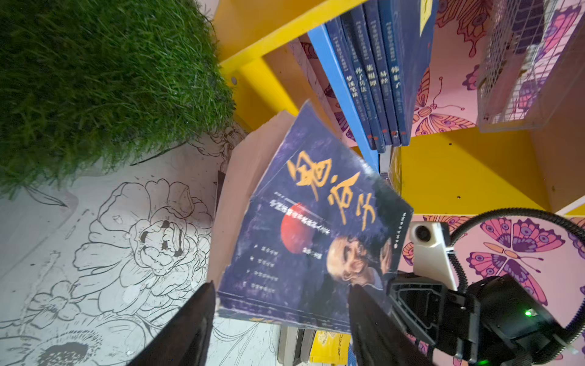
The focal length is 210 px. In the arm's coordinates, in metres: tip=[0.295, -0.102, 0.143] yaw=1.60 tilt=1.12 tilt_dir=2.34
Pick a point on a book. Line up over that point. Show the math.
Book: at (311, 223)
Going straight down, the gripper lands at: (231, 286)
Offset right in the image ≈ 0.056 m
Offset up in the image ≈ 0.030 m
Image right, in the arm's axes = (cos(yaw), sin(yaw)) = (cos(1.60), sin(1.60)) = (-0.029, 1.000)
Image up, in the arm's axes = (-sin(yaw), cos(yaw)) = (-1.000, -0.029)
Move = offset right × image right + offset up × image up = 0.056 × (-0.029, 1.000) + 0.030 × (-1.000, -0.029) = (-0.032, 0.055) m
Target = tip + move = (0.295, -0.102) + (-0.032, 0.055) = (0.263, -0.047) m
Distance to move = √((-0.032)² + 0.055²) = 0.064 m
Already lined up (within 0.02 m)? 0.064 ≥ 0.02, so no
